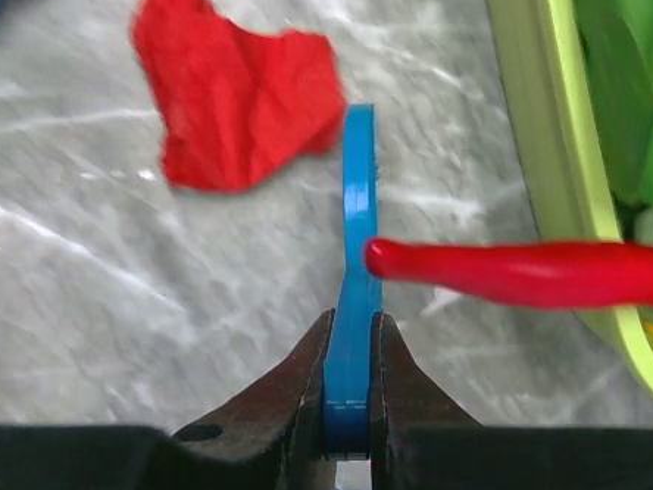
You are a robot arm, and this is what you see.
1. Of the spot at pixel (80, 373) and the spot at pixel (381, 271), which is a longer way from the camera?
The more distant is the spot at pixel (80, 373).
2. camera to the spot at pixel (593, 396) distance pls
The spot at pixel (593, 396) sits about 28 centimeters away.
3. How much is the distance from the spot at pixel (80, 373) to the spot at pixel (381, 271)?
~15 centimeters
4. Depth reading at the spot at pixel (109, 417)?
Maybe 23 centimeters.
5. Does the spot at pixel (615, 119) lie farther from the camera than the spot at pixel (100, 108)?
no
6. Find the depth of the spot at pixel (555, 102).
Estimated at 19 centimeters.
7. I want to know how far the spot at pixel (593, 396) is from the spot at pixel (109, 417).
Estimated: 22 centimeters.
